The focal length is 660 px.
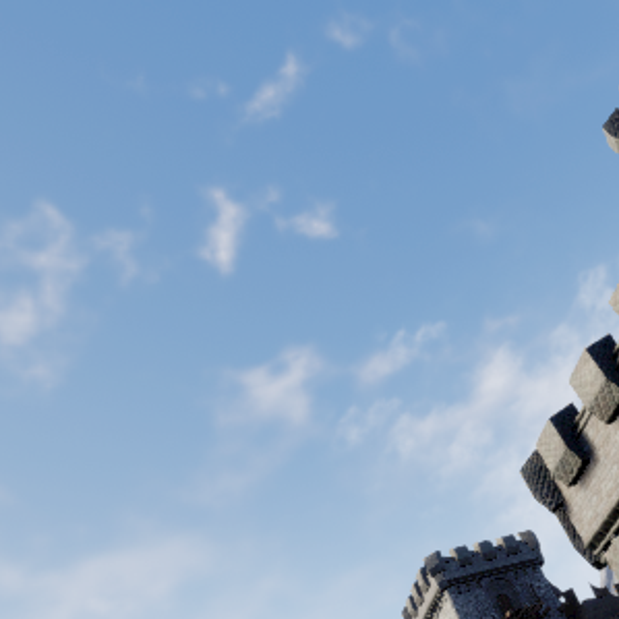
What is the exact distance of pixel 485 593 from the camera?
55.4m

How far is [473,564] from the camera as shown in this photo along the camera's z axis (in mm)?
57099

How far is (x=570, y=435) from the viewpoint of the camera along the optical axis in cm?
1912

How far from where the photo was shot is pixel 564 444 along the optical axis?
1886 cm

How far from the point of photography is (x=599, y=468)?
18.0 m

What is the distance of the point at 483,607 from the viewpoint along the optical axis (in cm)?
5434

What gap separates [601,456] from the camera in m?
17.9

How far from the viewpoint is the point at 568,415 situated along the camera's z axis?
19798 mm
